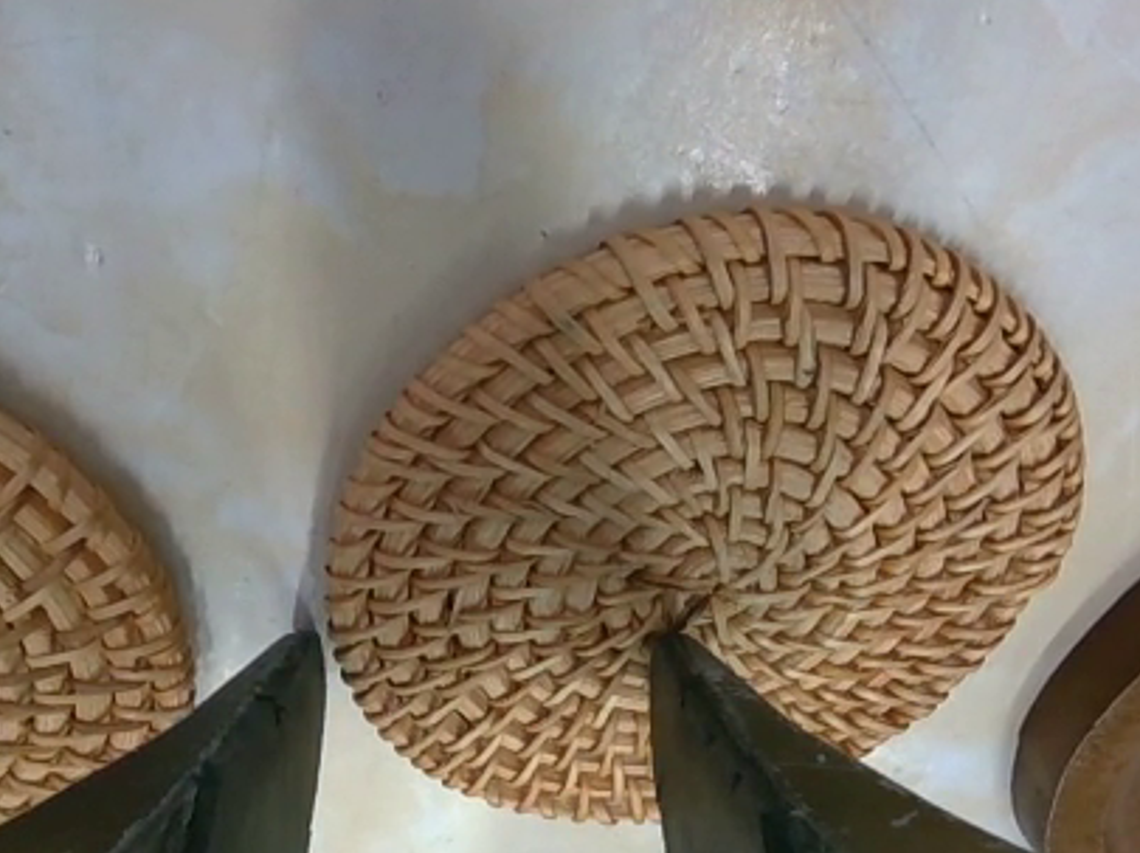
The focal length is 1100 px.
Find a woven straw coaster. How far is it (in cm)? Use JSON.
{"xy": [781, 434], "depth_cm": 13.3}
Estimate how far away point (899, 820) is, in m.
0.085
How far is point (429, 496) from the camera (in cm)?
13.4
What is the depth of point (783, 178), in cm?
11.9
